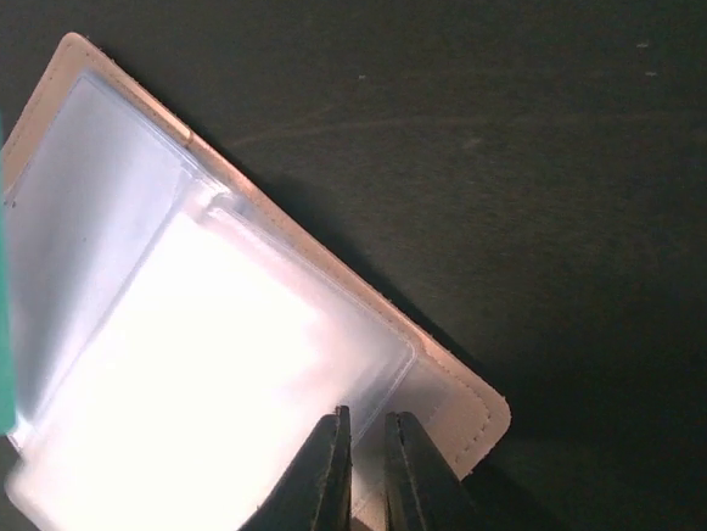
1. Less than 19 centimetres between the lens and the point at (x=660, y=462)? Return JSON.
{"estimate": true}
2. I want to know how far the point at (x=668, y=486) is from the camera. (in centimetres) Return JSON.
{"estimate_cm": 8.1}
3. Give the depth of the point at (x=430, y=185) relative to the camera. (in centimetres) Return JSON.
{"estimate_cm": 10.1}
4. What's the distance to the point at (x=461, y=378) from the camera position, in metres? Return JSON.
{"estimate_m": 0.095}
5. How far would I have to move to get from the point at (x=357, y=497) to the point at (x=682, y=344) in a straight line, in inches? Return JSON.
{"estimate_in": 2.7}
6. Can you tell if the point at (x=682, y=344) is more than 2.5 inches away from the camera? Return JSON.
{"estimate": true}
